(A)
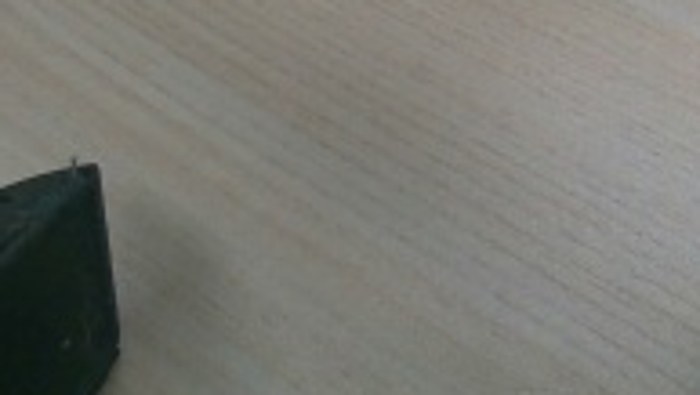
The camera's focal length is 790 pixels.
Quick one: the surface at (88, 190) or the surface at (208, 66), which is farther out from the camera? the surface at (208, 66)
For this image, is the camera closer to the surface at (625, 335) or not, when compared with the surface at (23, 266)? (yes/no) no
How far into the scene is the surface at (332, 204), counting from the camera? 4.2 in
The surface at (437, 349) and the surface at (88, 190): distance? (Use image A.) 1.8 in
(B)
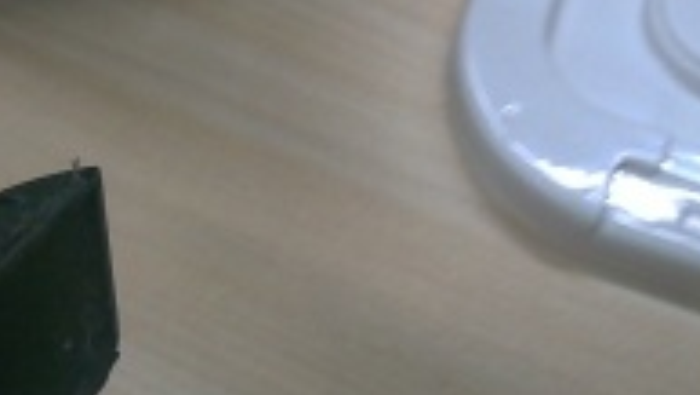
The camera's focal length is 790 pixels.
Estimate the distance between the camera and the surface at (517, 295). 5.7 in
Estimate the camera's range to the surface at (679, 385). 5.4 in
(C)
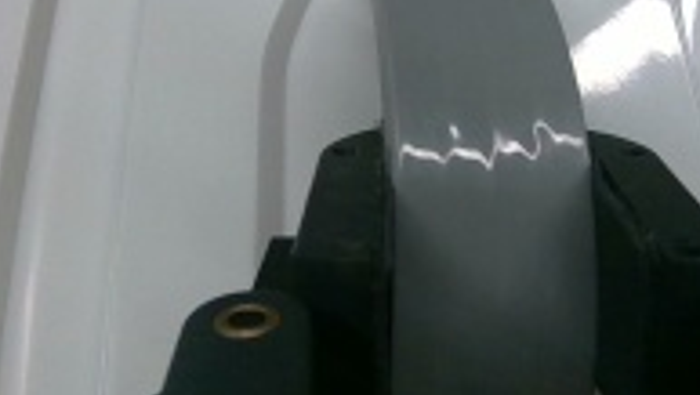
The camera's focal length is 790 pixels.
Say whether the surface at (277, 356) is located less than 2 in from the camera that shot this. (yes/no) no
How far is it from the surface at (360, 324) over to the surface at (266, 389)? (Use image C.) 0.6 in
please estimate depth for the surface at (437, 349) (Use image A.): 3.9 in
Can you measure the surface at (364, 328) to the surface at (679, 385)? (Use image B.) 2.2 in
